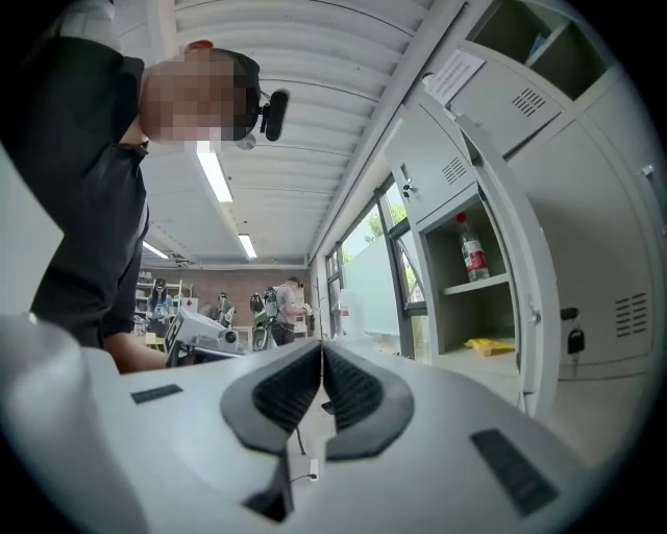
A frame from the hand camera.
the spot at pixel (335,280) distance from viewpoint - 393 cm
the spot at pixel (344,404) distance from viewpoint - 8 cm
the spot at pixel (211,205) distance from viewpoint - 227 cm
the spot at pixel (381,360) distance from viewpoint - 8 cm
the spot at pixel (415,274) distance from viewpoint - 154 cm
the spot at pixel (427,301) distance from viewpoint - 48 cm
